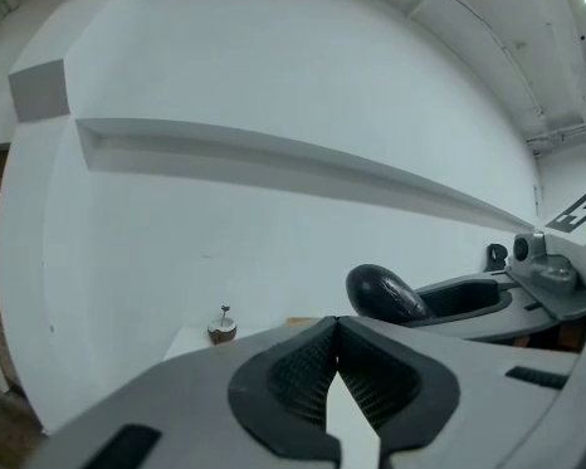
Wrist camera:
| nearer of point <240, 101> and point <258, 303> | point <240, 101> |
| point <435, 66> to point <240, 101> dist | 154.7 centimetres |
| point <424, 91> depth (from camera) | 83.8 centimetres |
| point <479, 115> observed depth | 103.3 centimetres |
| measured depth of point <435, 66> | 89.3 centimetres |
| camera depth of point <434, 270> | 101.6 centimetres |
